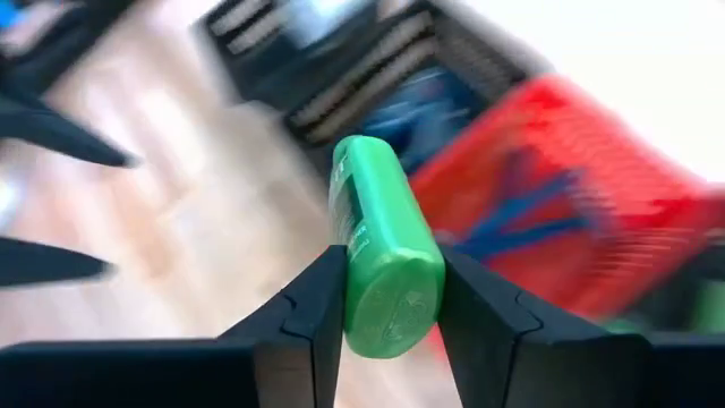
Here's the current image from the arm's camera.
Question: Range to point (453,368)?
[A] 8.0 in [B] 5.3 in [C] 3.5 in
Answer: C

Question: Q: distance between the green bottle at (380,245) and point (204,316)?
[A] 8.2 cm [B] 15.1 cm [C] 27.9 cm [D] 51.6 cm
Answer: C

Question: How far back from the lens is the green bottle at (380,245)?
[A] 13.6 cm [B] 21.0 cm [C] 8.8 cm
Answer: C

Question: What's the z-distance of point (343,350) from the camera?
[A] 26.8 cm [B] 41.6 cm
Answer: A

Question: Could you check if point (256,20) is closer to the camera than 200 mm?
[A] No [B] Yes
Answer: A

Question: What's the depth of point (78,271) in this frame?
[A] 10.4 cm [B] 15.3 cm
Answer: B

